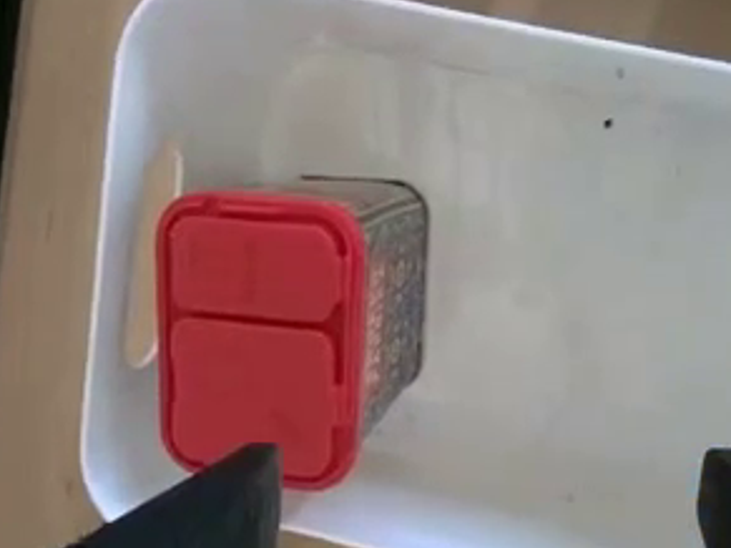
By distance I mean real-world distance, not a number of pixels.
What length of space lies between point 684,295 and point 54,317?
0.691 feet

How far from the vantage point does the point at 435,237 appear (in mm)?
252

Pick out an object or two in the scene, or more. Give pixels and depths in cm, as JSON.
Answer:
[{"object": "red-lidded jar", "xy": [270, 333], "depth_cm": 18.0}]

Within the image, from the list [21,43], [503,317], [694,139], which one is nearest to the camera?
[694,139]

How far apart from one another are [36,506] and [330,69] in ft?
0.638

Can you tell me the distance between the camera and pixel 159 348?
18.9cm

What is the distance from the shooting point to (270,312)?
0.589ft

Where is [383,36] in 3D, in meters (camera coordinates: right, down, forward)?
(0.006, -0.069, 0.245)

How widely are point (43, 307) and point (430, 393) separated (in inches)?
5.47

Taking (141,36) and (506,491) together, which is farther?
(506,491)

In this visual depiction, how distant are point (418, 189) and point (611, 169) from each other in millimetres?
58

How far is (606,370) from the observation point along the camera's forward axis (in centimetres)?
24.7

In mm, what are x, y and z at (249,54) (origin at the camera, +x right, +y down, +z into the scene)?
(-28, -55, 210)

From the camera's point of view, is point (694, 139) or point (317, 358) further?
point (694, 139)

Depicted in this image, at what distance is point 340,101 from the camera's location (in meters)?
0.252

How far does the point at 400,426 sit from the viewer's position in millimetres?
264

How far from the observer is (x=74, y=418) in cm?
29.5

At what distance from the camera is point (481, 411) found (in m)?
0.258
